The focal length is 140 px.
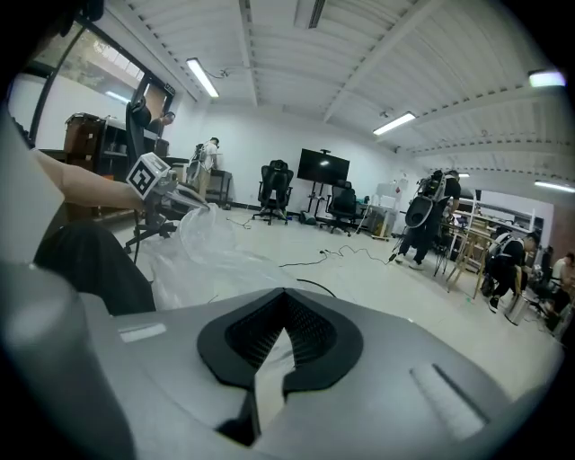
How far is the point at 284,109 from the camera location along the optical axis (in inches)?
112.57

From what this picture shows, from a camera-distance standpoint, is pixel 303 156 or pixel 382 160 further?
pixel 382 160

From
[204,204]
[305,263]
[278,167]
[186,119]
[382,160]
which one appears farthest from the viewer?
[382,160]

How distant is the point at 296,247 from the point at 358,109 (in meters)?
3.330

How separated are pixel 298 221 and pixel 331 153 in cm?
202.4

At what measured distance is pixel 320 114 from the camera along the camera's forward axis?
114.73 inches

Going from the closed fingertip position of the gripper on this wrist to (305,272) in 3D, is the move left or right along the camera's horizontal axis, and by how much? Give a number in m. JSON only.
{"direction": "right", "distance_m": 0.151}

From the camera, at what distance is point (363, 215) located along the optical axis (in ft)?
10.440

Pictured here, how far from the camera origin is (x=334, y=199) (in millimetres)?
2867

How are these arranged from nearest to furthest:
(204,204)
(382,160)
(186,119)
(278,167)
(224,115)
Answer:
(204,204) → (278,167) → (186,119) → (224,115) → (382,160)

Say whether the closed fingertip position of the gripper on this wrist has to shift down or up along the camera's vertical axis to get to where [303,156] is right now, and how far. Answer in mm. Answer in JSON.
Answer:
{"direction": "up", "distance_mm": 1610}

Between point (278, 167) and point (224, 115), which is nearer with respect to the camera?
point (278, 167)

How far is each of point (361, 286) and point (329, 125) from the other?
3816 mm

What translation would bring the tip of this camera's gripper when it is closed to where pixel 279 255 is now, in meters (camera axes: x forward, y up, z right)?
(1.156, -0.228, -0.060)

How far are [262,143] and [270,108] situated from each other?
101.1 cm

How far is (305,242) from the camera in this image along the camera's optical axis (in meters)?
1.774

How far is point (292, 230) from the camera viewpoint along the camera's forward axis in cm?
224.7

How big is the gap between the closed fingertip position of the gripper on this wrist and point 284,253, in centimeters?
122.9

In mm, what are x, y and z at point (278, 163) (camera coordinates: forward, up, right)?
(1888, 909, -130)

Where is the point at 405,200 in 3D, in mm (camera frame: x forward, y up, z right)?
(3462, 795, 3761)

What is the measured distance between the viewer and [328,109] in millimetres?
2575

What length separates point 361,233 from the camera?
10.446ft

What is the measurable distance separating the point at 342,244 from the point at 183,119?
4310 mm

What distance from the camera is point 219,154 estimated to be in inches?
117.06

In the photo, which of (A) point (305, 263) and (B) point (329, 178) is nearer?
(A) point (305, 263)

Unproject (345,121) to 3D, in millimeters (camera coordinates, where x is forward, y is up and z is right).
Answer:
(2916, 2764, 1550)

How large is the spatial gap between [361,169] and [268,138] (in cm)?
263.3
